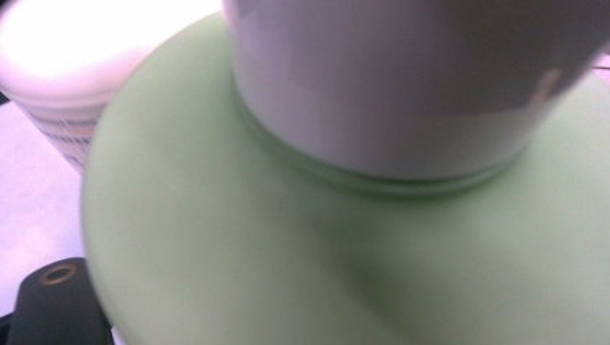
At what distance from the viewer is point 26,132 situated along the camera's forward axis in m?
0.30

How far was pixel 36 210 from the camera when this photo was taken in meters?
0.25

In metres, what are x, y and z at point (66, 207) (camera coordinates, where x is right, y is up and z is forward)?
(-0.193, -0.029, 0.252)

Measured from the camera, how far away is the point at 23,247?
0.758 feet

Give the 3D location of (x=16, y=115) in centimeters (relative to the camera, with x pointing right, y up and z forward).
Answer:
(-28.7, 5.6, 30.9)

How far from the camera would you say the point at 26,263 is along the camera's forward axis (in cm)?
22.4

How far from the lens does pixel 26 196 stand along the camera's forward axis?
10.10 inches

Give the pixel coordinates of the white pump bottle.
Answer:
(56, 63)

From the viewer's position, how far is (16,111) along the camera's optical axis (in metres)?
0.31

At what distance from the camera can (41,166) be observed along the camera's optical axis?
0.903 ft

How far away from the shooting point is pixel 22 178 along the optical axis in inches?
10.48
